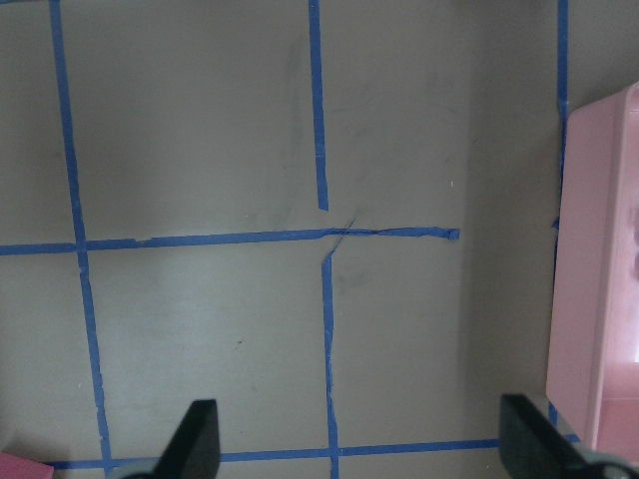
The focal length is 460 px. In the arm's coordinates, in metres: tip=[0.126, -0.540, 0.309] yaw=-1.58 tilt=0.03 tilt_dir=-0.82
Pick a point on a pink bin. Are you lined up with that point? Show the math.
Pink bin: pixel (593, 361)
Spot straight below the gripper: (329, 273)
Gap right in the image ~ 0.221 m
Gap up in the image ~ -0.070 m
Image right, in the arm's axes = (cos(yaw), sin(yaw)) = (cos(-1.58), sin(-1.58)) = (-0.009, -1.000)
Image up, in the arm's axes = (-sin(yaw), cos(yaw)) = (1.000, -0.009)
Move = gap right * image right + gap up * image up = 0.221 * (-0.009, -1.000) + (-0.070) * (1.000, -0.009) = (-0.072, -0.220) m
Goal = tip + move = (0.126, -0.540) + (-0.072, -0.220) = (0.054, -0.760) m
Length of the move = sqrt((-0.072)**2 + (-0.220)**2) = 0.231 m
Lined up (within 0.02 m)? 0.231 >= 0.02, so no
